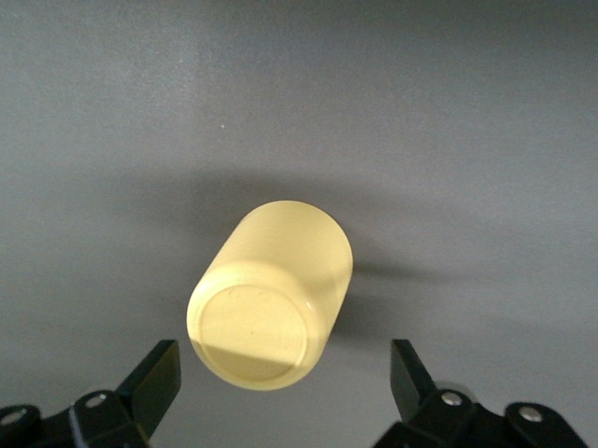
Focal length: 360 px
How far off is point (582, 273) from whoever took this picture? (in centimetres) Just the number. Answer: 19.5
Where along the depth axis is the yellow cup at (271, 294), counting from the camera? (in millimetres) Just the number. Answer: 130
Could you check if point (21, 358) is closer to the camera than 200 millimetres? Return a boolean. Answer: False
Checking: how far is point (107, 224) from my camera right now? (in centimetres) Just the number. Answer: 22.6
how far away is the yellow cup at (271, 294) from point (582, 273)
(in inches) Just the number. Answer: 6.9
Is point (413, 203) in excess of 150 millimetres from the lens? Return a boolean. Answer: True
